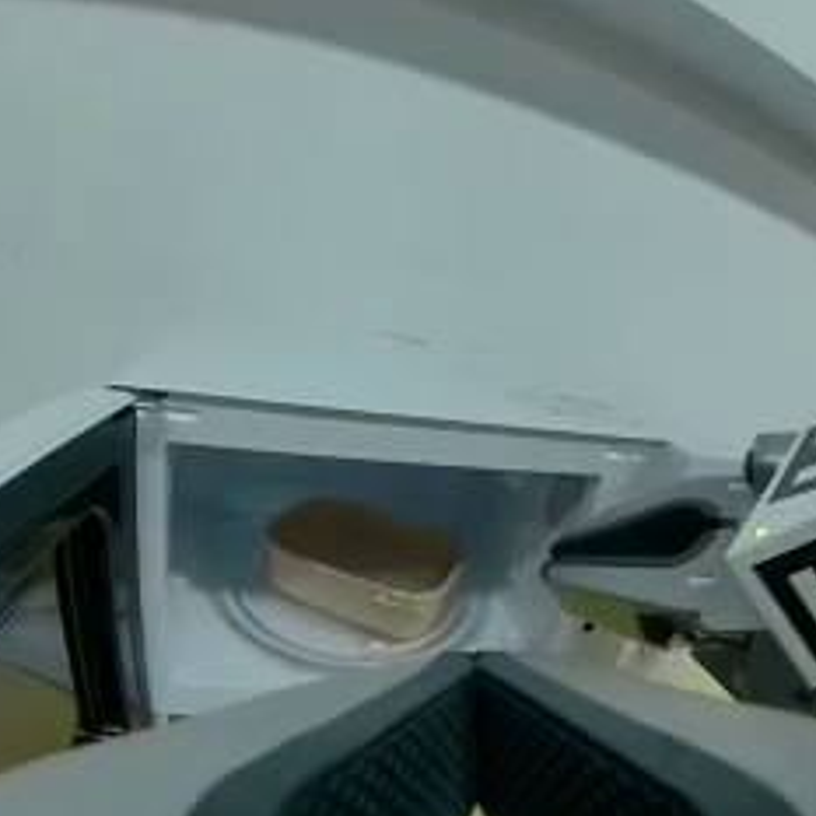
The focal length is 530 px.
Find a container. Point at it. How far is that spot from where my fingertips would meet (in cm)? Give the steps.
Where the fingertips would meet: pixel (495, 646), depth ~ 11.0 cm
Container: pixel (362, 562), depth ~ 41.6 cm
Forward = object depth - fingertip depth = 41.6 - 11.0 = 30.6 cm
Right of the fingertips ~ -8.7 cm
Down from the fingertips ~ 7.6 cm
Distance = sqrt(forward**2 + right**2 + down**2) = sqrt(30.6**2 + (-8.7)**2 + 7.6**2) = 32.7 cm
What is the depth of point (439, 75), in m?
0.625
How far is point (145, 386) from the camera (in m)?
0.254
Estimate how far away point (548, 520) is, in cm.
42.0
